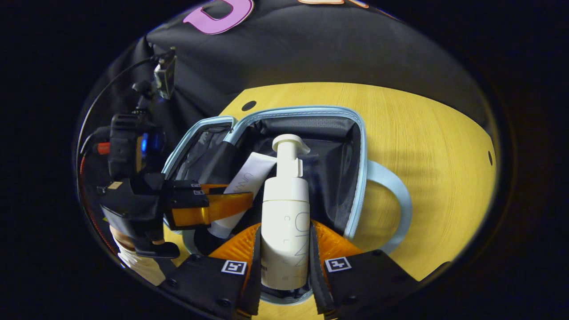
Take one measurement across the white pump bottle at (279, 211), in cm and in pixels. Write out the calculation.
Real size ≈ 4.3 cm
Edges: (261, 211), (309, 213)
Apparent size = √((309 - 261)² + (213 - 211)²) = 48 px
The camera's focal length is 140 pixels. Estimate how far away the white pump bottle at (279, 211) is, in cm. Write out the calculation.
Distance from the camera = focal length · real size / apparent size = 140 · 4.3 / 48 = 12.5 cm
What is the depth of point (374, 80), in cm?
34.1
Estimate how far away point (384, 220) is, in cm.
18.6
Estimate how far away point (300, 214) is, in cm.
11.6
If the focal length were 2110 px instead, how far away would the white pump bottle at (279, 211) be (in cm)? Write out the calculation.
Distance from the camera = focal length · real size / apparent size = 2110 · 4.3 / 48 = 189.0 cm
